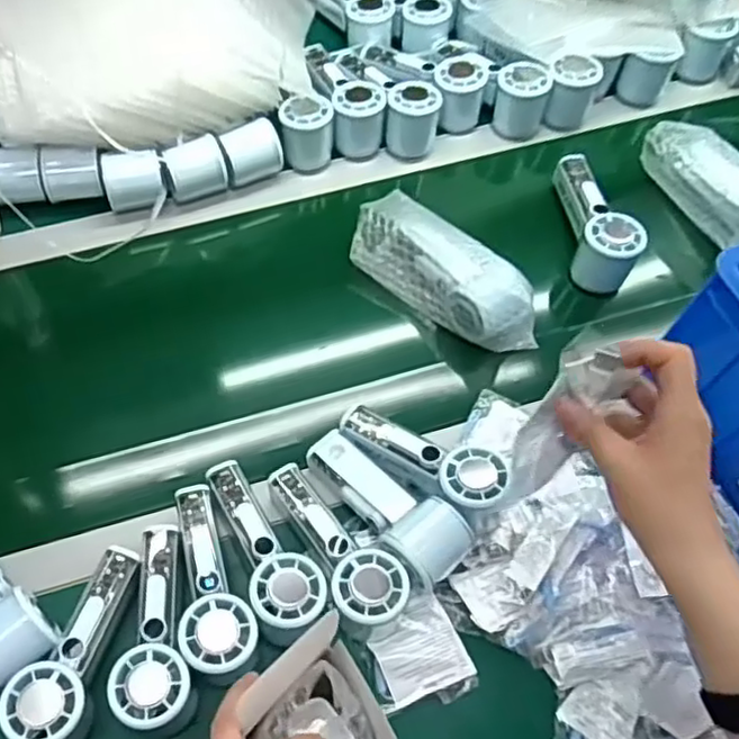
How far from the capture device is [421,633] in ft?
1.856

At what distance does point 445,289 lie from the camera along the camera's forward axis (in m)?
0.712

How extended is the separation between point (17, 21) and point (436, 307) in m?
0.500

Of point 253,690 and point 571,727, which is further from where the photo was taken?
point 571,727

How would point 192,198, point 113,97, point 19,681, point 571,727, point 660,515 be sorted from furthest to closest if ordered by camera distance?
point 192,198, point 113,97, point 571,727, point 19,681, point 660,515

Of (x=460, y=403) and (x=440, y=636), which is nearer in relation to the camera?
(x=440, y=636)

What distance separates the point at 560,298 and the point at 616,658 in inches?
15.51

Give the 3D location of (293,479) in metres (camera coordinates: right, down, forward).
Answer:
(-0.067, 0.094, 0.596)

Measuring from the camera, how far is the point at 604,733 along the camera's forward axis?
536 mm

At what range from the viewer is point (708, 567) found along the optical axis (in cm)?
39.5

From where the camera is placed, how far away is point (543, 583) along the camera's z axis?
22.89 inches

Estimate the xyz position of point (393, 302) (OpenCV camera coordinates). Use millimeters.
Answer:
(20, -66, 753)

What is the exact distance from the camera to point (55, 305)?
0.838 metres

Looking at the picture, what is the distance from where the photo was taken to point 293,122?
77.1 centimetres

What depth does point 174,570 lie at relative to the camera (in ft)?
1.787

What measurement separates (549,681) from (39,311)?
679 mm

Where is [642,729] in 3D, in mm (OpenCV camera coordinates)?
(201, 270, 543)

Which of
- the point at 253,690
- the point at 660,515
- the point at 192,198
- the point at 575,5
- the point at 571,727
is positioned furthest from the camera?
the point at 575,5

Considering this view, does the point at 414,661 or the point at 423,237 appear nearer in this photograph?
the point at 414,661

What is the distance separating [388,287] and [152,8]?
1.158 ft

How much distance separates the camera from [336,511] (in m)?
0.614

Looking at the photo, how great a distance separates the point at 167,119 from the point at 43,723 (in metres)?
0.551

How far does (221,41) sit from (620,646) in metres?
0.647
